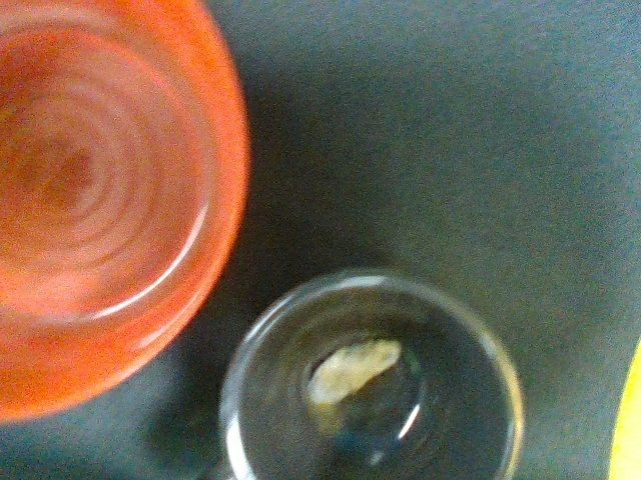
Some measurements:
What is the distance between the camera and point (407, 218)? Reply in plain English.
The camera sees point (407, 218) at a depth of 17.5 cm.

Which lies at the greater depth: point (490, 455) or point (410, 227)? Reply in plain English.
Looking at point (490, 455) and point (410, 227), the one further back is point (410, 227).

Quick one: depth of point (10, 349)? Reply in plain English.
The z-distance from the camera to point (10, 349) is 16.4 cm.

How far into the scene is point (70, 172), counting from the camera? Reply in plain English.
Relative to the camera, point (70, 172) sits at a depth of 17.4 cm.

